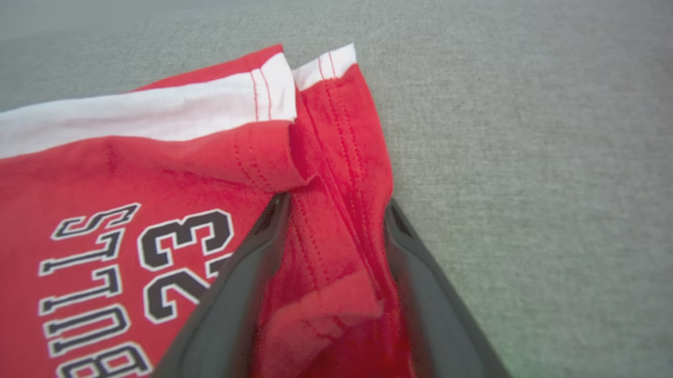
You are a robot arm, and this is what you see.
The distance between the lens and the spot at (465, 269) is 0.083 meters.
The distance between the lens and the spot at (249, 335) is 0.065 meters.
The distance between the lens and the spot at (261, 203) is 0.097 meters.
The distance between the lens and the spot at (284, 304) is 0.082 meters.
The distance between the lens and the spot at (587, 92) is 0.107 meters.
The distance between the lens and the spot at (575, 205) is 0.088 meters.
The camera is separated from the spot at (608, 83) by 0.108 meters.
